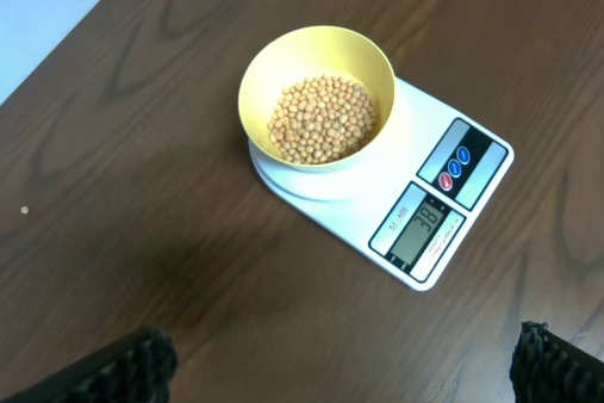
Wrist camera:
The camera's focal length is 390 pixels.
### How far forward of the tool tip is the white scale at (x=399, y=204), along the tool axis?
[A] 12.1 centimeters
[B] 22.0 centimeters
B

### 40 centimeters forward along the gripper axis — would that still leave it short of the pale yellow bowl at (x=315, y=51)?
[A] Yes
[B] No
B

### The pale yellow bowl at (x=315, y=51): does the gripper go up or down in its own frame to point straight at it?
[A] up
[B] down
A

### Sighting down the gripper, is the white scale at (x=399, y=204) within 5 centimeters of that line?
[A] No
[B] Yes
A

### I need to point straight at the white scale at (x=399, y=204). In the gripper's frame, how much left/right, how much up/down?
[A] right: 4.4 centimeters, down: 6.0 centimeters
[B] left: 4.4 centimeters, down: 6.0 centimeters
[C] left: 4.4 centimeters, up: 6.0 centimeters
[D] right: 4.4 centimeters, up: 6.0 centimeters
A

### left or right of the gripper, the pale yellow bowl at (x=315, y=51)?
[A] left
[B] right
A

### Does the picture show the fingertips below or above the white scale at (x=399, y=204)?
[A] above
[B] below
B

